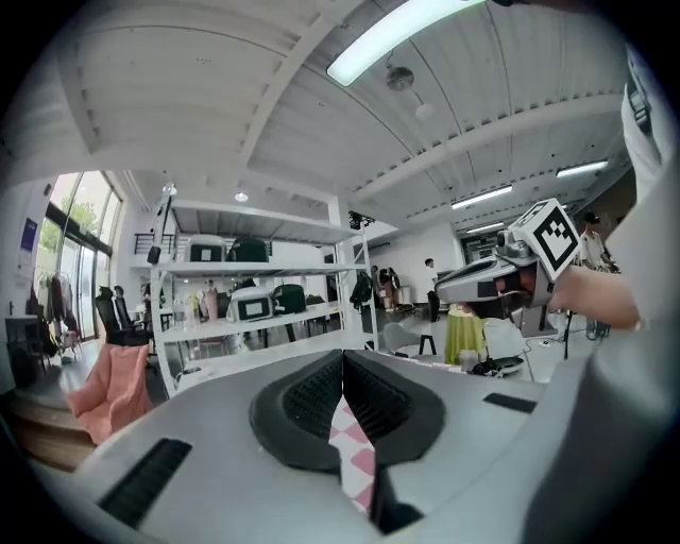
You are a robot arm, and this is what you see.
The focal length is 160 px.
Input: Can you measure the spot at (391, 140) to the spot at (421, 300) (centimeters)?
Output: ~448.9 cm.
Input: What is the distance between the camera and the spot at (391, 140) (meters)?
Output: ~1.628 m.
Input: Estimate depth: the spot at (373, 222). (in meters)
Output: ~4.929 m.
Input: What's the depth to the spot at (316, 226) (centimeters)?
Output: ~156.4 cm.
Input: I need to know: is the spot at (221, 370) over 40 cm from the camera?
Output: Yes.
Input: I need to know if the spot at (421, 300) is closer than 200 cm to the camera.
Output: No.
